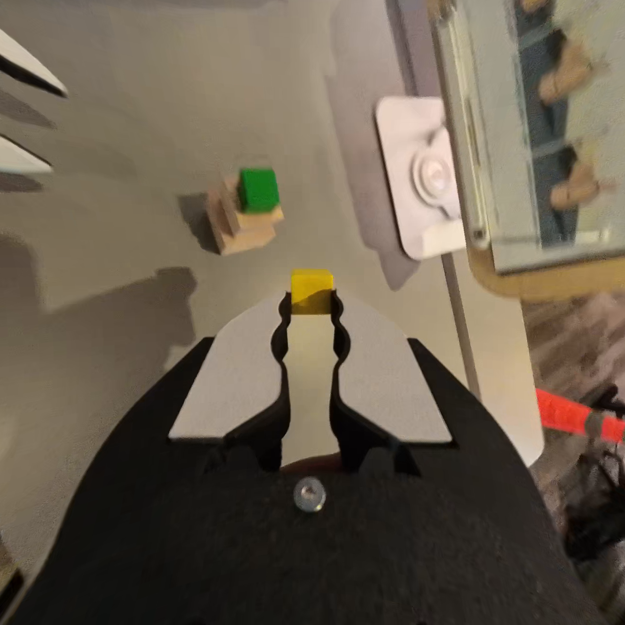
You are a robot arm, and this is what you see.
how far the point at (454, 196) from the point at (92, 182)
[a] 27.3 centimetres [b] 47.0 centimetres
b
Estimate how far from the lens the point at (364, 393) is.
[a] 5.0 centimetres [b] 10.8 centimetres [c] 15.9 centimetres [d] 7.4 centimetres
d
how far the point at (82, 444) from the point at (39, 484)
[a] 8.8 centimetres [b] 38.0 centimetres [c] 4.3 centimetres [d] 18.3 centimetres
c
What is the distance between the camera and the point at (92, 182)?
[a] 24.2 centimetres [b] 15.1 centimetres
a
Taking 10 centimetres as the threshold, is the point at (617, 195) beyond it from the camera?
[a] No [b] Yes
b
Along the viewing direction, how far away is the point at (454, 196)?
[a] 25.5 centimetres [b] 41.9 centimetres
b
